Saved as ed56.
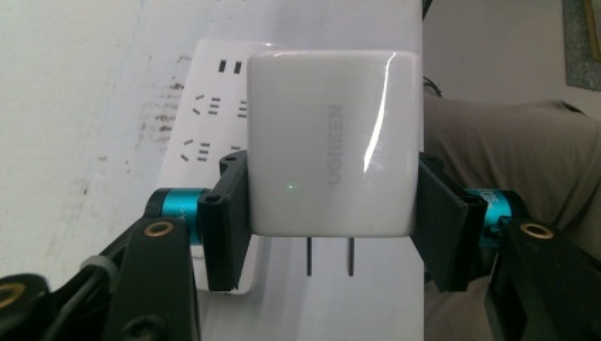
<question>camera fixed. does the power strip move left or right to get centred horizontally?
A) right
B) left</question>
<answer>A</answer>
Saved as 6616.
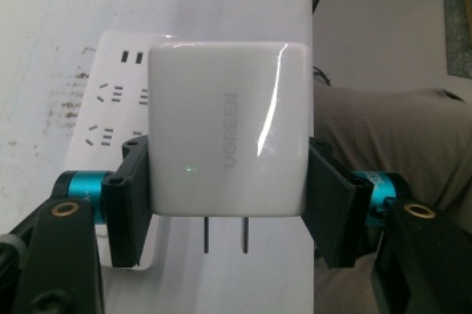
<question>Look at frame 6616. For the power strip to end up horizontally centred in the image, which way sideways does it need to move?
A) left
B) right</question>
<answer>B</answer>
